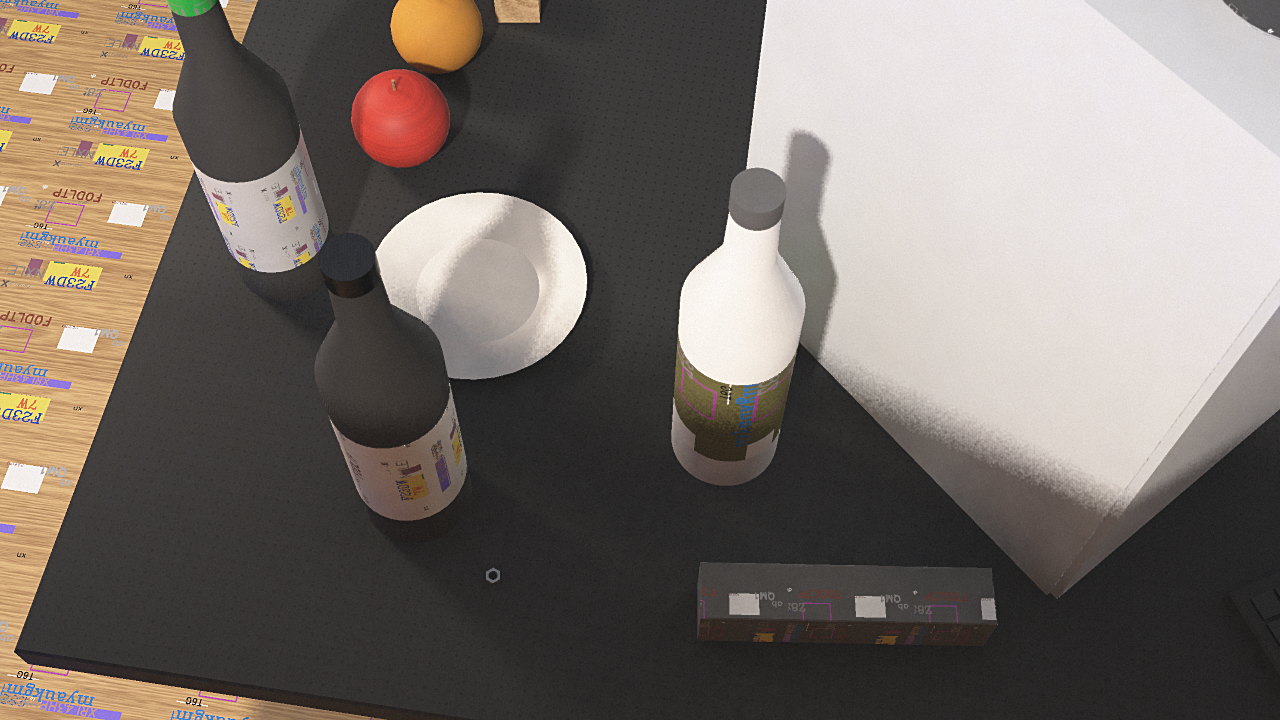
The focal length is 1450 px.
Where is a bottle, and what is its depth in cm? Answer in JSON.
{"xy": [389, 401], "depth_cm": 83.2}
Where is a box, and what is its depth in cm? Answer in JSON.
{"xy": [845, 604], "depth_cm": 93.6}
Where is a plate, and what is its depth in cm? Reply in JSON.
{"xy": [486, 280], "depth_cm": 110.1}
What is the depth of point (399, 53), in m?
1.182
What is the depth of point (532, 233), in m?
1.115
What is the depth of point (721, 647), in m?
0.967
